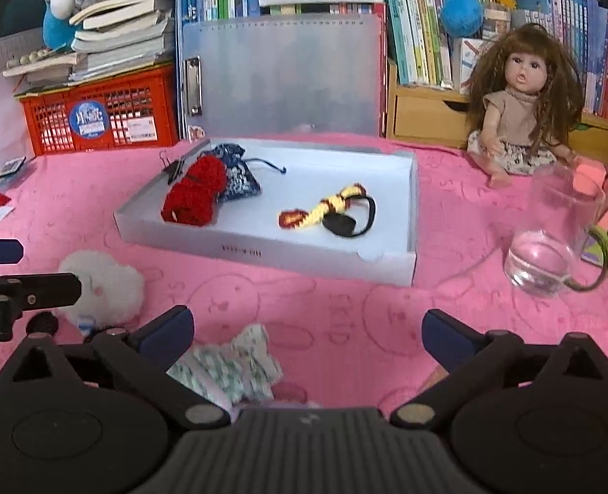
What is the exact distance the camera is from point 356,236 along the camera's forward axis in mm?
340

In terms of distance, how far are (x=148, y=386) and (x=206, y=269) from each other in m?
0.254

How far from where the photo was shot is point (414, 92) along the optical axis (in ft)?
1.704

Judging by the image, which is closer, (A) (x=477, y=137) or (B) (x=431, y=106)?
(A) (x=477, y=137)

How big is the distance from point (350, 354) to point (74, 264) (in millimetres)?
229

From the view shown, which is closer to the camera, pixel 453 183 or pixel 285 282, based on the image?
pixel 285 282

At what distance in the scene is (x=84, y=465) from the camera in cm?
4.0

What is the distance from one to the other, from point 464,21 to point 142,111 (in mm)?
553

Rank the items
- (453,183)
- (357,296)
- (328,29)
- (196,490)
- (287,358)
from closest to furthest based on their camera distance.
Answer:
1. (196,490)
2. (287,358)
3. (357,296)
4. (453,183)
5. (328,29)

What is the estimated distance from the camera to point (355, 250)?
27.7 cm

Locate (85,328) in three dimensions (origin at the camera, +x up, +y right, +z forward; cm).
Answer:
(-6.2, -16.1, 22.8)

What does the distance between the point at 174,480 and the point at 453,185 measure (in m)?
0.448

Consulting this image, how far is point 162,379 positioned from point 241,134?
1.782 feet

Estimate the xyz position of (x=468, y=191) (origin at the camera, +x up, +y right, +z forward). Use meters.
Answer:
(0.067, 0.204, 0.413)

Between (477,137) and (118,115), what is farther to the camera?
(118,115)

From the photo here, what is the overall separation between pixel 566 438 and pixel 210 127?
0.587m

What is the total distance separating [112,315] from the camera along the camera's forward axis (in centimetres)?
23.8

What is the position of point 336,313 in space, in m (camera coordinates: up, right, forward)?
(-0.050, 0.024, 0.269)

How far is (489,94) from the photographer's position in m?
0.444

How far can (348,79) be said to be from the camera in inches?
19.97

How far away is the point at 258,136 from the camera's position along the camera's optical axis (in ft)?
1.848

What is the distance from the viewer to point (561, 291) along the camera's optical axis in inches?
10.31

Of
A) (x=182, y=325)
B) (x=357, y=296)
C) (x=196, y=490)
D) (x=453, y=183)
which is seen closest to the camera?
(x=196, y=490)
